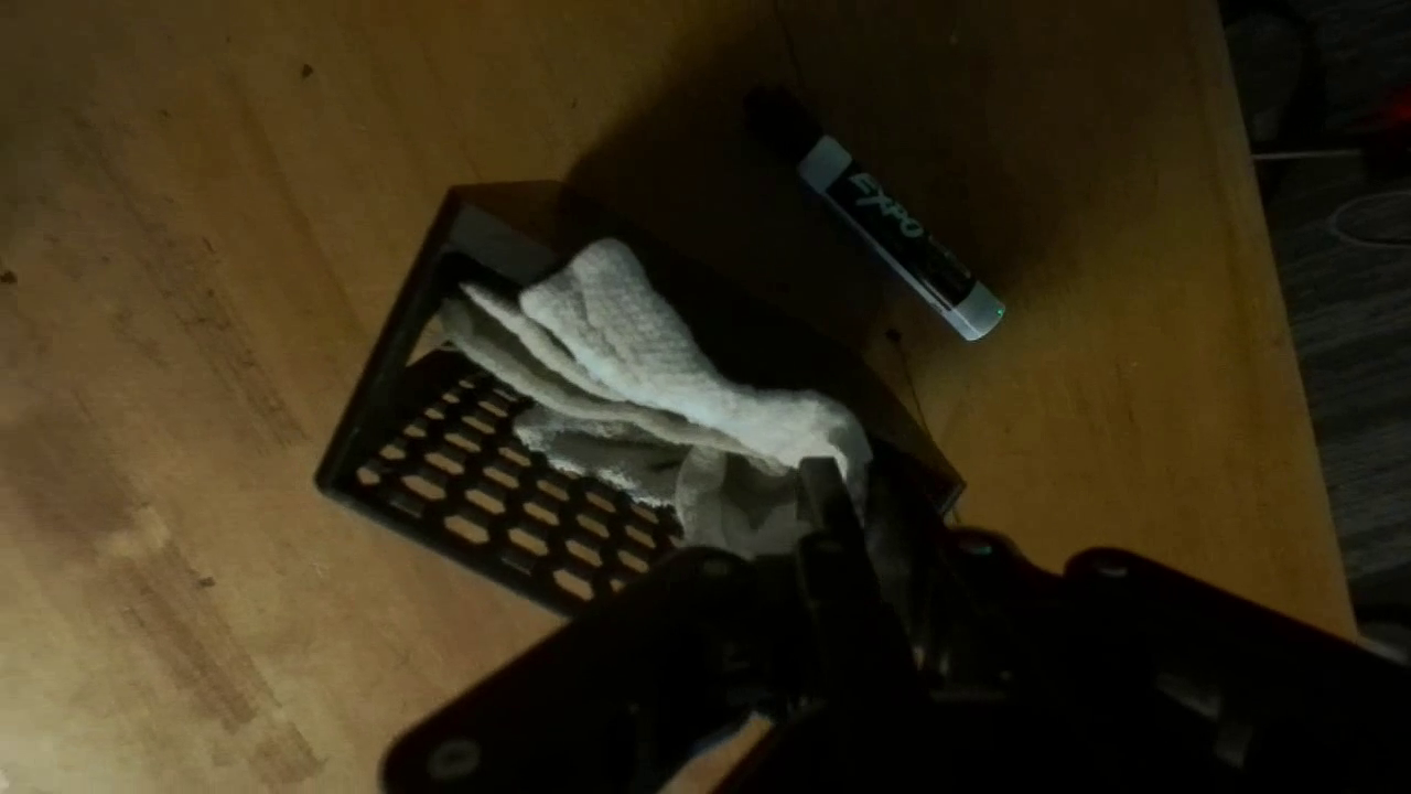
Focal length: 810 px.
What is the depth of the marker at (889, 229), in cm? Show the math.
Physical span ~ 12.2 cm
Opposite edges: (750, 92), (991, 329)
Span in pixels = sqrt((991 - 750)**2 + (329 - 92)**2) = 338 px
Depth = focal length * physical span / span in pixels = 810 * 12.2 / 338 = 29.2 cm
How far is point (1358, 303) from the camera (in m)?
1.207
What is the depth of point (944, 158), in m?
0.297
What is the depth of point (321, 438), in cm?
32.7
